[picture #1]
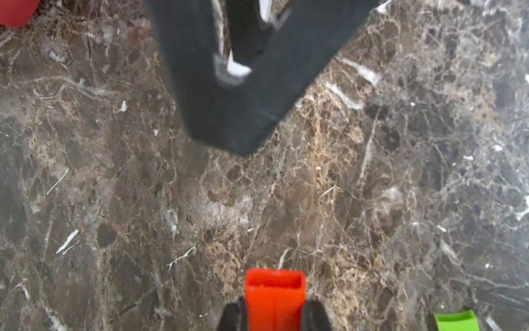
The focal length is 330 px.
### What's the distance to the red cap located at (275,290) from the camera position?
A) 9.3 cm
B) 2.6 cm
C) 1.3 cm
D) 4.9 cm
A

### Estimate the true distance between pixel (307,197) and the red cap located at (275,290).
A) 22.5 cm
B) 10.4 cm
B

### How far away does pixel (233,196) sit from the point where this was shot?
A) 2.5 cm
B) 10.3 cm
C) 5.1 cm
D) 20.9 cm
D

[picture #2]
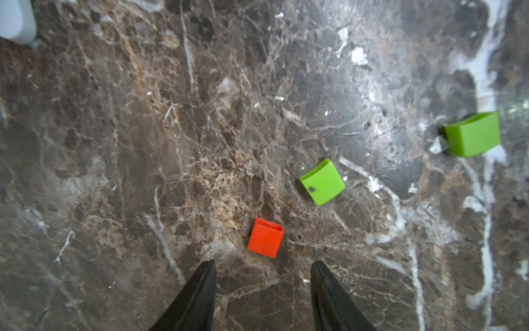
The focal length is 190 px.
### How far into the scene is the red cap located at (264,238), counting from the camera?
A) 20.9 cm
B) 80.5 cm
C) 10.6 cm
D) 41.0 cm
C

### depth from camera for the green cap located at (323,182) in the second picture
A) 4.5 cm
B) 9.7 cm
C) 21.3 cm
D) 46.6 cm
B

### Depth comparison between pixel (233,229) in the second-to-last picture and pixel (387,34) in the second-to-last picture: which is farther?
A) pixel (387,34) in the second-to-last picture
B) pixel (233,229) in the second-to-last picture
B

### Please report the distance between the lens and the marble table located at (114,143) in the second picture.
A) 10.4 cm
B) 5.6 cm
A

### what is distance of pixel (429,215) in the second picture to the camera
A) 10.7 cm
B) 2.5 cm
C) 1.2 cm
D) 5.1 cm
A

